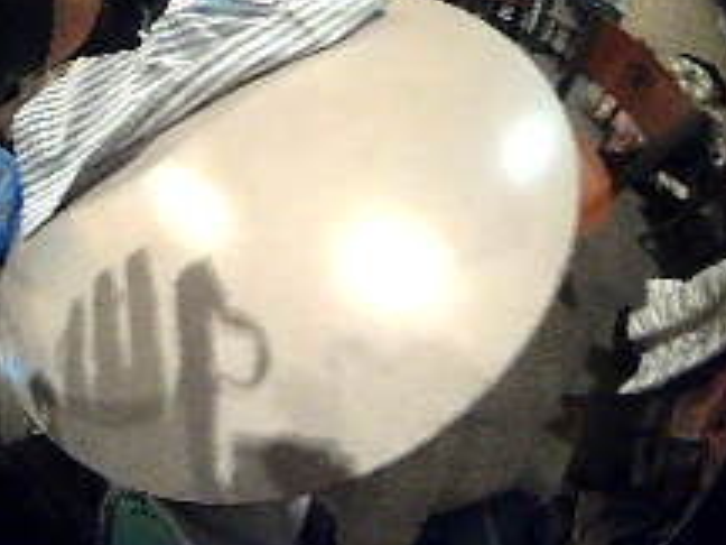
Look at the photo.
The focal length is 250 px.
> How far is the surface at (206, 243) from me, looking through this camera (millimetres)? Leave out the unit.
124
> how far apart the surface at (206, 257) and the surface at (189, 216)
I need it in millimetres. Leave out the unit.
32
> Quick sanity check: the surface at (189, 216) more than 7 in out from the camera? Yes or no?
No
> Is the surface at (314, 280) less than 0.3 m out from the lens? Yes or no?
Yes
